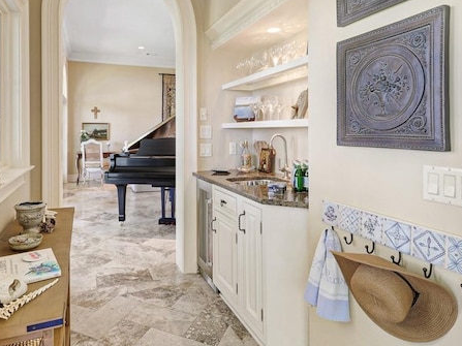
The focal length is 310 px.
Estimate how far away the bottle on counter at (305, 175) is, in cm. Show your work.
Opposite edges: (305, 160), (306, 191)
True size ~ 20.0 cm
Apparent size = sqrt((306 - 305)**2 + (191 - 160)**2) = 31 px
Distance = focal length * true size / apparent size = 310 * 20.0 / 31 = 200.0 cm
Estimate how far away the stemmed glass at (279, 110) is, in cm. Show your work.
Opposite edges: (280, 98), (278, 119)
True size ~ 18.4 cm
Apparent size = sqrt((280 - 278)**2 + (119 - 98)**2) = 21 px
Distance = focal length * true size / apparent size = 310 * 18.4 / 21 = 271.6 cm
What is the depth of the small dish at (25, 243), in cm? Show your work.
Opposite edges: (8, 243), (42, 240)
True size ~ 15.0 cm
Apparent size = sqrt((42 - 8)**2 + (243 - 240)**2) = 34 px
Distance = focal length * true size / apparent size = 310 * 15.0 / 34 = 136.8 cm
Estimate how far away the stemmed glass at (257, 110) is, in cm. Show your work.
Opposite edges: (257, 101), (258, 120)
True size ~ 18.5 cm
Apparent size = sqrt((258 - 257)**2 + (120 - 101)**2) = 19 px
Distance = focal length * true size / apparent size = 310 * 18.5 / 19 = 301.8 cm
